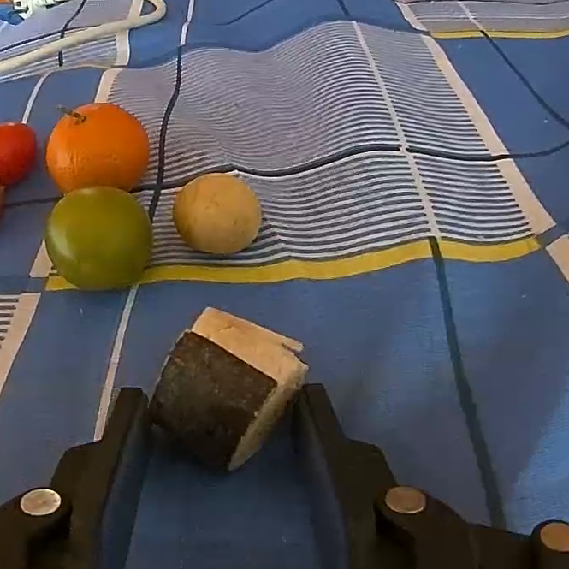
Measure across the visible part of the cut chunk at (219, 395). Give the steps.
Real span ≈ 3.2 cm
Opposite edges: (185, 449), (262, 327)
Span in the image = √((262 - 185)² + (449 - 327)²) = 144 px
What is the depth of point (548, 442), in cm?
9.6
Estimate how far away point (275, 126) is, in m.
0.206
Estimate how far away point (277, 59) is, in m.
0.243
